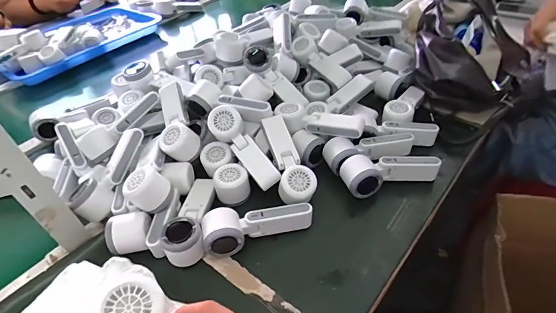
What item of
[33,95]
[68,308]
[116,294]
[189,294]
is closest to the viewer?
[116,294]

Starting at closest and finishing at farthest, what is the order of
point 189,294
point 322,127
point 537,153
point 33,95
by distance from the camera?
point 189,294 < point 322,127 < point 537,153 < point 33,95

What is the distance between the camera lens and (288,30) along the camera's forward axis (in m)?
0.801

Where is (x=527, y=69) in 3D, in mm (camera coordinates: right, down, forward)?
(560, -196, 771)

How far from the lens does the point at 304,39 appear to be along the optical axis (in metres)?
0.775

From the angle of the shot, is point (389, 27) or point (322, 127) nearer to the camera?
point (322, 127)

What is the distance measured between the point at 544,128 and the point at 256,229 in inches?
31.31

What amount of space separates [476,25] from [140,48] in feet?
3.203

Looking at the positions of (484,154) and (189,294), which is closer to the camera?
(189,294)

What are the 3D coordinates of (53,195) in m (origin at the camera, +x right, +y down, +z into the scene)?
(-0.315, 0.056, 0.499)

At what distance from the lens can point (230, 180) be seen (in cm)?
58.2

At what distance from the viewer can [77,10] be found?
143.5 centimetres

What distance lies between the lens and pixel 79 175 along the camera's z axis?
642 millimetres

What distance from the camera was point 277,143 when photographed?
1.971 feet

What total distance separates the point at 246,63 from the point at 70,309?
20.30 inches

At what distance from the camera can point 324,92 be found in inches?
29.87

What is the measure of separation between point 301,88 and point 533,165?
0.630 meters

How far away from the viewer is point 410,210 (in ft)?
1.844

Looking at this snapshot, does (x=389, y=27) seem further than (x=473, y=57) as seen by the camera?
Yes

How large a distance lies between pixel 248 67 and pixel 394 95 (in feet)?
1.049

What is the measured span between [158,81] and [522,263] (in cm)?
103.1

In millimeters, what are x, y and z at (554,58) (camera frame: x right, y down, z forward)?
(535, -190, 664)

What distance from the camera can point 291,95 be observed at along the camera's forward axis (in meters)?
0.709
